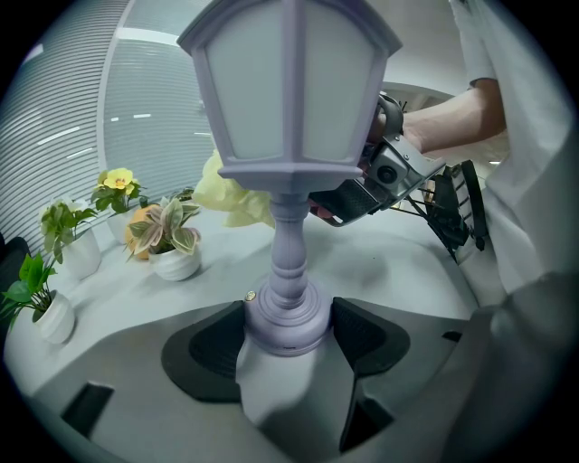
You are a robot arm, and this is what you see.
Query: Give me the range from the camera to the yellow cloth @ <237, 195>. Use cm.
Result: approximately 8.3 centimetres
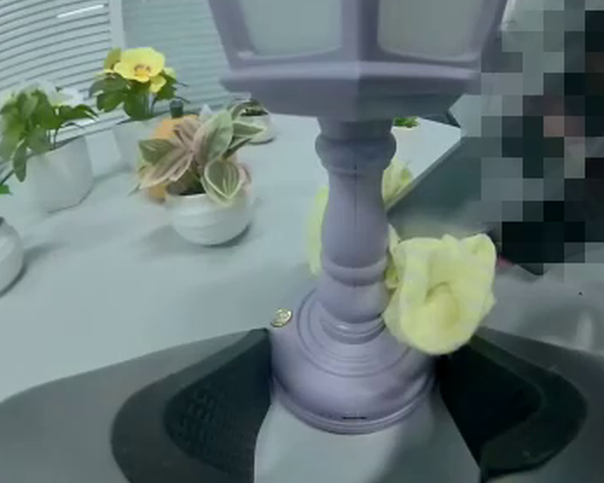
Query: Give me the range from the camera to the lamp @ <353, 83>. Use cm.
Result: approximately 3.5 centimetres
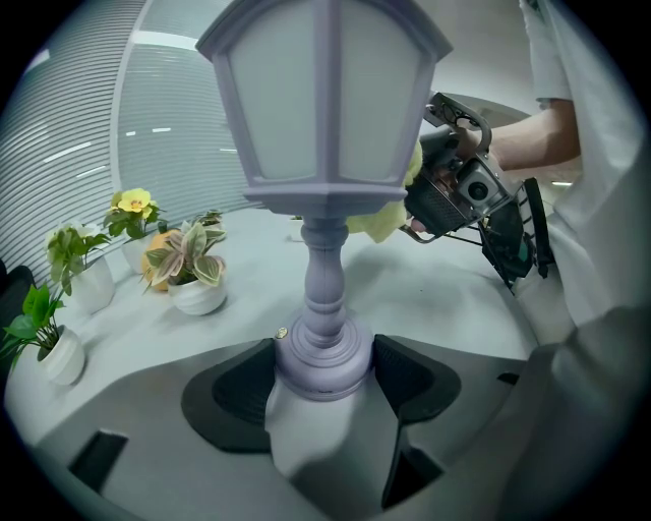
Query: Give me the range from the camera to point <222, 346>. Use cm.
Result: approximately 10.5 centimetres
